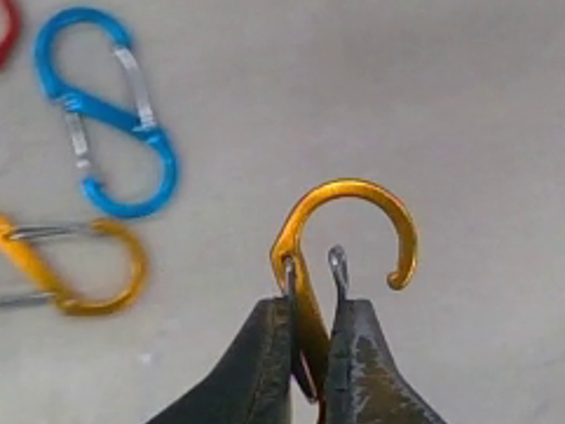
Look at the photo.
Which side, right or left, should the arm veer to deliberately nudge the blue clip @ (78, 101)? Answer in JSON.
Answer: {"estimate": "left"}
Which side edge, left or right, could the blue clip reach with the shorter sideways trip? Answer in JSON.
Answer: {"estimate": "left"}
